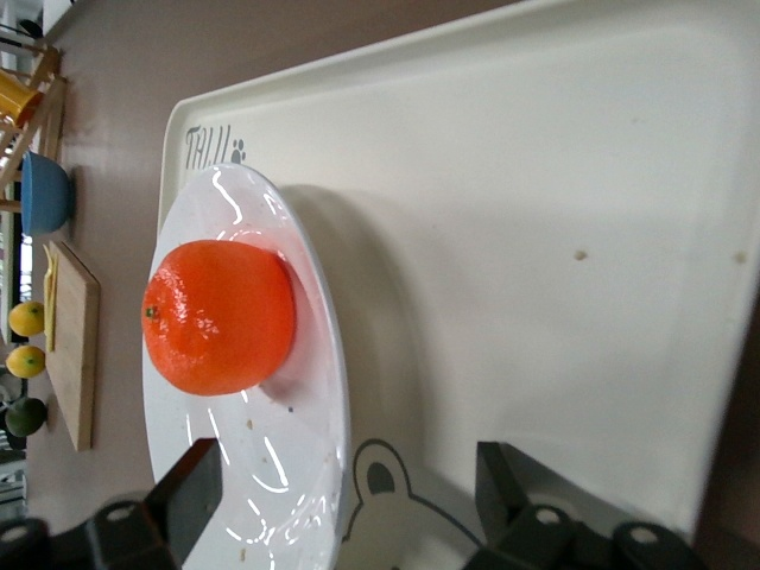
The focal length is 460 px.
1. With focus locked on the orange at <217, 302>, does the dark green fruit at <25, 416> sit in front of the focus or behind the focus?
behind the focus
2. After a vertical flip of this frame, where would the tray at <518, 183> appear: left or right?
right
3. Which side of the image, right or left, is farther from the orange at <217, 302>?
right
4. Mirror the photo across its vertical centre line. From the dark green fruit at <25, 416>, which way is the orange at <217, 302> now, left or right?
left
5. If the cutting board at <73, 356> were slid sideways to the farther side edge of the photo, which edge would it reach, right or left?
right
